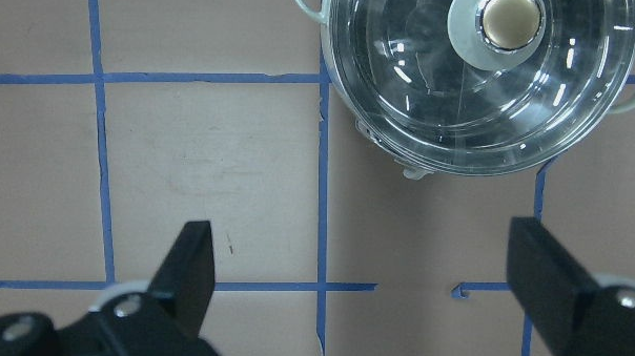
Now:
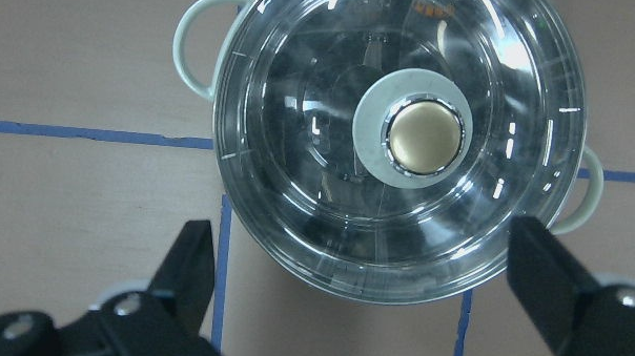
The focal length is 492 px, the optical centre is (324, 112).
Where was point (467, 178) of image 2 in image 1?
[541, 71]
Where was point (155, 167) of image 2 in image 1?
[261, 102]
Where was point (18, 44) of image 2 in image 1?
[142, 6]
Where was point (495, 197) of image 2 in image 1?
[566, 85]
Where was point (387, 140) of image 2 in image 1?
[481, 27]
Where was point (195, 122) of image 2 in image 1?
[292, 60]
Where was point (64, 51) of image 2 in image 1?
[180, 9]
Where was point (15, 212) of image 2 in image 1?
[148, 149]
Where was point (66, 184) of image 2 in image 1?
[189, 121]
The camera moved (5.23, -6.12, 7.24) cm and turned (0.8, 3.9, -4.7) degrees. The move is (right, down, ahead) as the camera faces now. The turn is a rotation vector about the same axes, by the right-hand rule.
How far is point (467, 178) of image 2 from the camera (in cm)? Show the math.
Match in image 1: (541, 71)
Lens distortion: small
Corrected for the turn = (541, 71) rotated by (-0.8, -3.9, 4.7) degrees = (504, 95)
Parallax in y = 95 - 178 = -83 px
Pixels from centre = 95 - 112 = -17 px
Depth = (focal length * move down - pixels from centre * move ahead) / parallax = (492 * (-6.12) - (-17) * 7.24) / (-83) = (-3011.04 - (-123.08)) / (-83) = -2887.96 / (-83) = 34.8 cm
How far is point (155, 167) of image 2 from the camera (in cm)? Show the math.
Match in image 1: (261, 102)
Lens distortion: small
Corrected for the turn = (261, 102) rotated by (-0.8, -3.9, 4.7) degrees = (227, 102)
Parallax in x = 227 - 155 = 72 px
Pixels from centre = 227 - 324 = -97 px
Depth = (focal length * move right - pixels from centre * move ahead) / parallax = (492 * 5.23 - (-97) * 7.24) / 72 = (2573.16 - (-702.28)) / 72 = 3275.44 / 72 = 45.5 cm
